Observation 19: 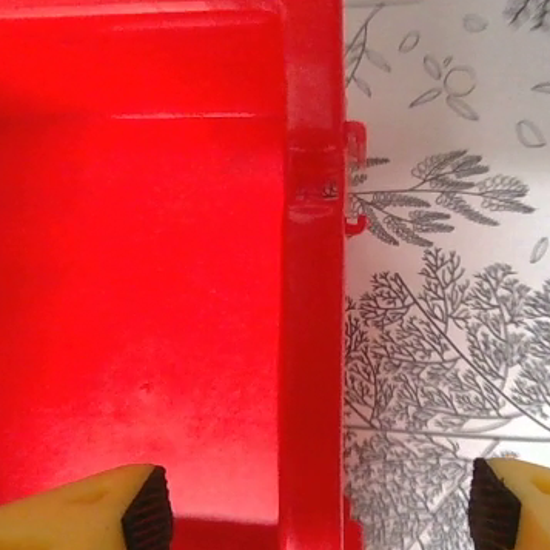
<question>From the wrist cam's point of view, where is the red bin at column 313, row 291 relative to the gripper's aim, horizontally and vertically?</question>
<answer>0.1 centimeters to the left and 2.8 centimeters up</answer>
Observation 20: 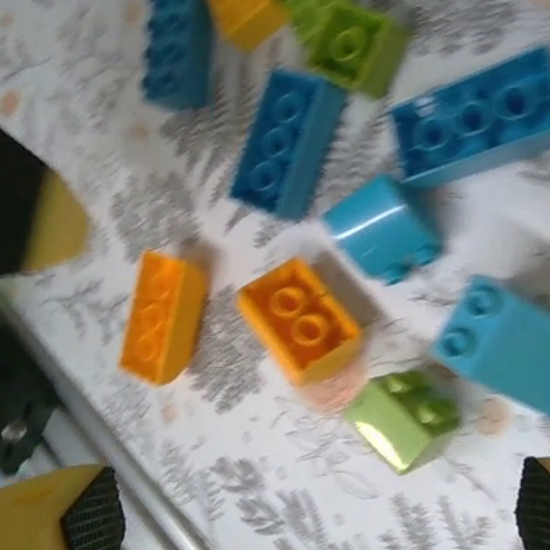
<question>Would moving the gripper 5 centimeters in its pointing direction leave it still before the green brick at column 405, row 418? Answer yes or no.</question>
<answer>Yes</answer>
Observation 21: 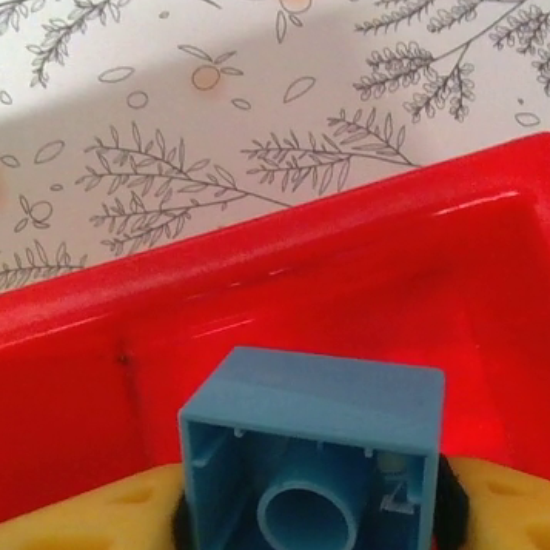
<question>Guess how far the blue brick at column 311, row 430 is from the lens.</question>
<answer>About 7.4 centimeters</answer>
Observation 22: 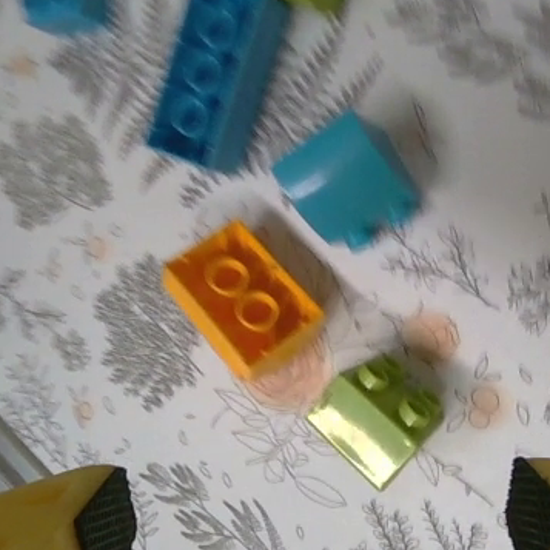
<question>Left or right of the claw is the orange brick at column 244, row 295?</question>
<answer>Left</answer>
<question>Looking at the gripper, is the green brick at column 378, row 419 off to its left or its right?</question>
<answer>Right</answer>
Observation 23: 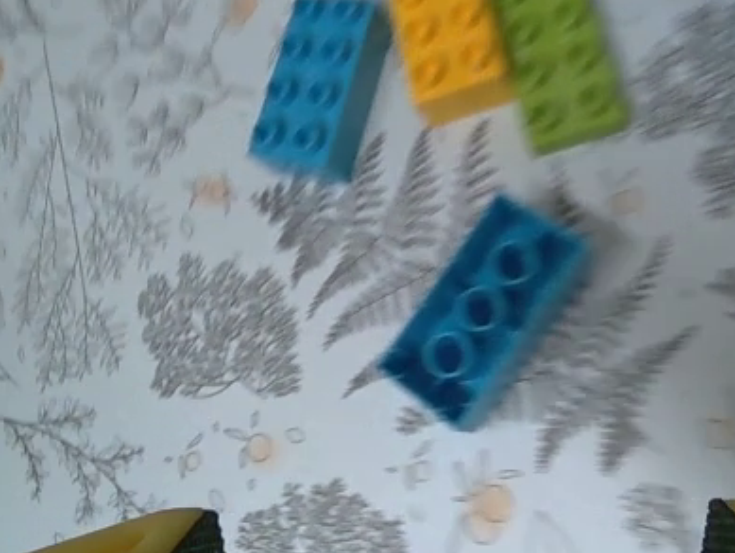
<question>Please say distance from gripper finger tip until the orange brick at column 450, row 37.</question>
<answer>About 18.3 centimeters</answer>
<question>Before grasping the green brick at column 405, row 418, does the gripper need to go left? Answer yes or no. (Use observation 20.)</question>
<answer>No</answer>
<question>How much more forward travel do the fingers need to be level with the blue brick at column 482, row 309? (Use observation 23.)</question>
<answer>About 11.8 centimeters</answer>
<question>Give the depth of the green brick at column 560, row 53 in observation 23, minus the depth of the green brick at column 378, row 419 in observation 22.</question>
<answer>6.6 centimeters</answer>
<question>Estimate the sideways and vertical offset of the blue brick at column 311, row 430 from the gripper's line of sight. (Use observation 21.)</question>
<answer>0.1 centimeters to the left and 2.1 centimeters up</answer>
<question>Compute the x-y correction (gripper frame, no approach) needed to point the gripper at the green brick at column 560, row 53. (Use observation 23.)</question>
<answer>3.4 centimeters to the right and 3.0 centimeters up</answer>
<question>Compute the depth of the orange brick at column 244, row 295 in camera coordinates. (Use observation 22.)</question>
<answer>About 20.1 centimeters</answer>
